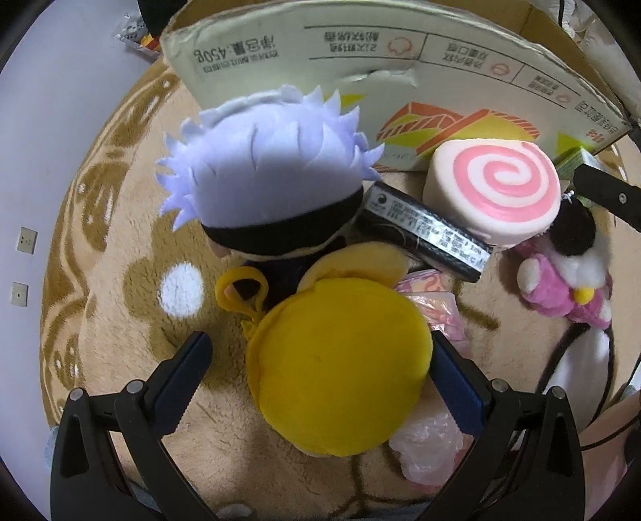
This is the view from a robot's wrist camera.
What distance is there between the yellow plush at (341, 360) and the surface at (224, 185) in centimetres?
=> 7.3 centimetres
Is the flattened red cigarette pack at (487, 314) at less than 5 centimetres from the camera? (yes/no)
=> I can't find the flattened red cigarette pack in this picture.
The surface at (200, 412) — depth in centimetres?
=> 12.6 centimetres
